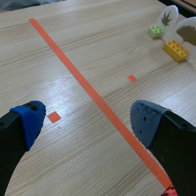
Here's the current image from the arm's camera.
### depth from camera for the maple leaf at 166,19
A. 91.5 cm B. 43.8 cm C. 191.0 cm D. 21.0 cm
B

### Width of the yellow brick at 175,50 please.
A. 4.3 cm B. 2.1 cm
A

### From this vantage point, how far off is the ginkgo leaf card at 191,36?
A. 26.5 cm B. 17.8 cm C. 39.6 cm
C

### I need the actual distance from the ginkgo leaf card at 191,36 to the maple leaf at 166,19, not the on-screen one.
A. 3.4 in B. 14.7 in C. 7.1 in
A

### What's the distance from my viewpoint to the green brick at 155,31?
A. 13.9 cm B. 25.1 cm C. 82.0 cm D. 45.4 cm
D

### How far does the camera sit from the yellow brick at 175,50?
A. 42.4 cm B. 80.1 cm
A

